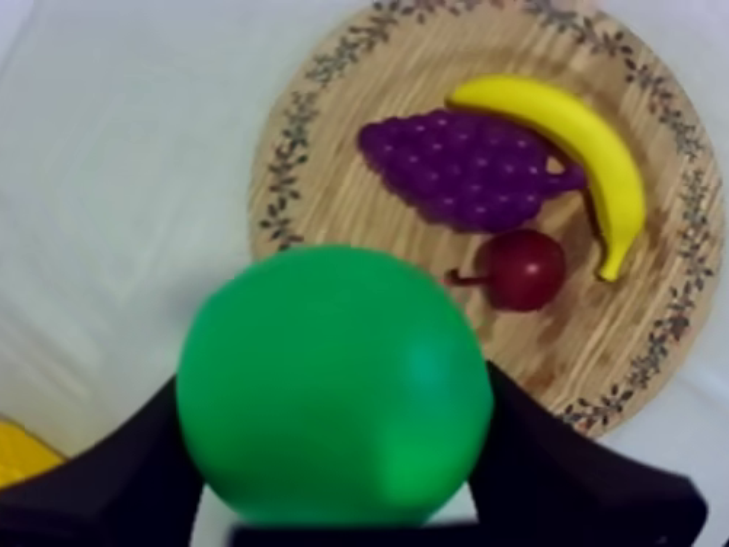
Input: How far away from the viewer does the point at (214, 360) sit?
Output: 101 millimetres
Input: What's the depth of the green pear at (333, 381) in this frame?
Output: 95 millimetres
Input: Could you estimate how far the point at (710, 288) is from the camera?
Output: 342 millimetres
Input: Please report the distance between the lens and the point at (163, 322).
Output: 393 millimetres
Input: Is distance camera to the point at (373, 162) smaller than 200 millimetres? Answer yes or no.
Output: No
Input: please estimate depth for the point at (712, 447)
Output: 356 millimetres
